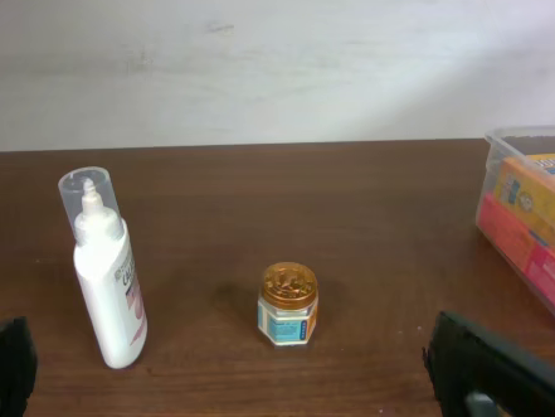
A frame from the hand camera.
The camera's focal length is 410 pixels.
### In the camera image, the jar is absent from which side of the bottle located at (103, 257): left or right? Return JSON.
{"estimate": "left"}

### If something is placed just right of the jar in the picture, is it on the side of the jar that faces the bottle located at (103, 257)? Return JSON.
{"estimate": "no"}

